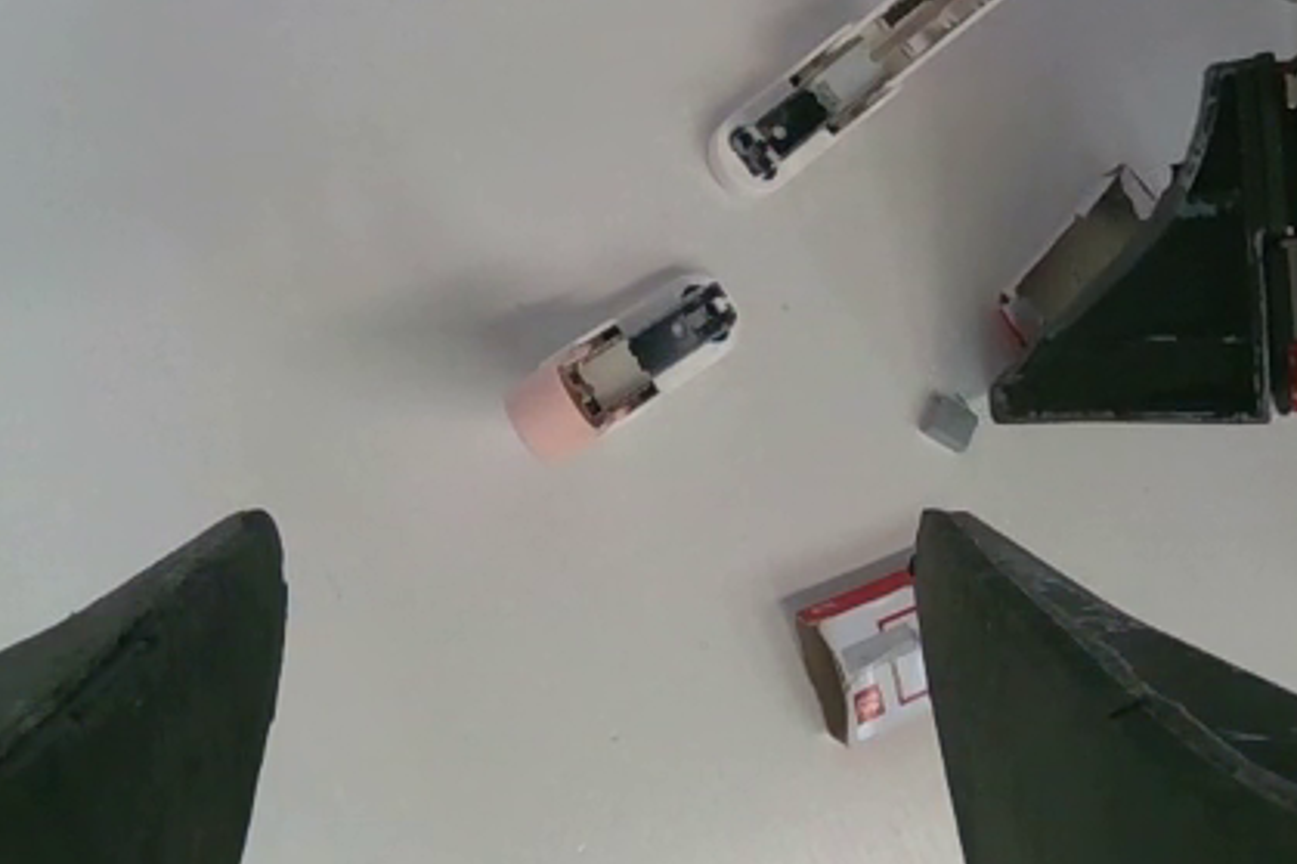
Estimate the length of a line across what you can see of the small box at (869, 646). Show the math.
Real size: about 4.2 cm
Edge pixels: (850, 588), (896, 726)
Size in the image = sqrt((896 - 850)^2 + (726 - 588)^2) = 145 px
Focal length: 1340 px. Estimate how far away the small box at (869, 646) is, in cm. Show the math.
Distance = focal length * real size / size in the image = 1340 * 4.2 / 145 = 38.8 cm
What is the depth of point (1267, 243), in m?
0.36
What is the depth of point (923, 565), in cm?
14.4
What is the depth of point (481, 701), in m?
0.37
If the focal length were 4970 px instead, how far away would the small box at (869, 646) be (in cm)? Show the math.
Distance = focal length * real size / size in the image = 4970 * 4.2 / 145 = 144.0 cm
